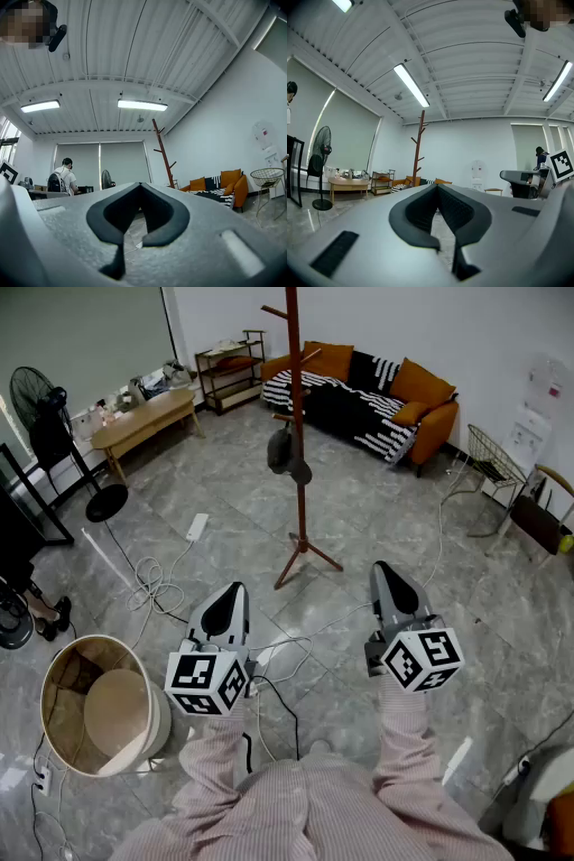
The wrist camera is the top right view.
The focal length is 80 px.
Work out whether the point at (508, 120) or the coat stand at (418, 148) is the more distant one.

The point at (508, 120) sits farther back.

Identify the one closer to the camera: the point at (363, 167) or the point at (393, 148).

I'd say the point at (363, 167).

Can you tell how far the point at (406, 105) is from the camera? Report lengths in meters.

It's about 2.61 metres away.

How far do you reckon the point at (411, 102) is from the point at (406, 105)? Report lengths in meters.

That's roughly 0.23 metres.

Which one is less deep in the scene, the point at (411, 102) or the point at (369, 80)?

the point at (369, 80)

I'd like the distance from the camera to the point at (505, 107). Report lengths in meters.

1.78 metres.

